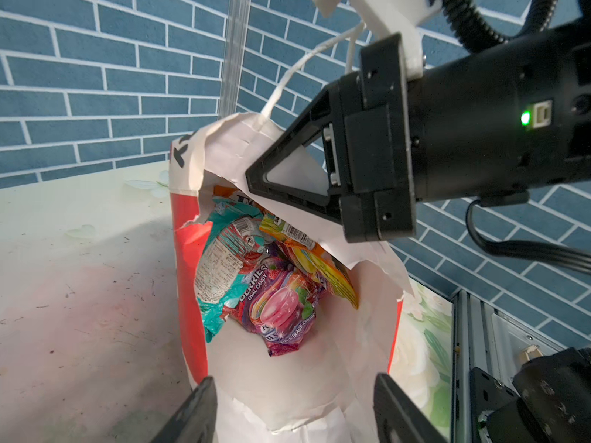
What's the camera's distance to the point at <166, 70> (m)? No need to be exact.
0.55 m or so.
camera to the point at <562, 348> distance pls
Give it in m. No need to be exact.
Its depth is about 0.50 m.
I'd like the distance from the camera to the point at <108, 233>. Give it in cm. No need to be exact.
38 cm, roughly.
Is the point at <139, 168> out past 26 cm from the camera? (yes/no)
yes
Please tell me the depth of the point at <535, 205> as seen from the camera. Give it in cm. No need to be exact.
I'd say 46 cm.
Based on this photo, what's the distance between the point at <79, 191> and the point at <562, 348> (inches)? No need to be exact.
The distance is about 38 in.
